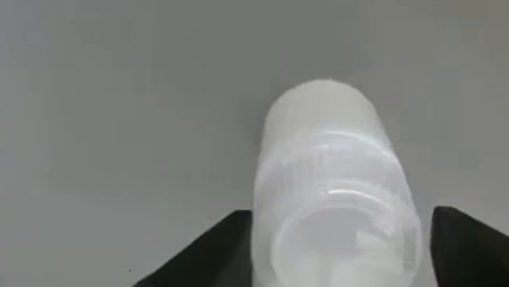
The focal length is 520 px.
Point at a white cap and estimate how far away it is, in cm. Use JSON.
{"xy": [336, 240], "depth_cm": 9.8}
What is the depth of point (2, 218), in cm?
15.9
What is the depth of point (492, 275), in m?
0.085
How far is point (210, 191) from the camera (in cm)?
16.0
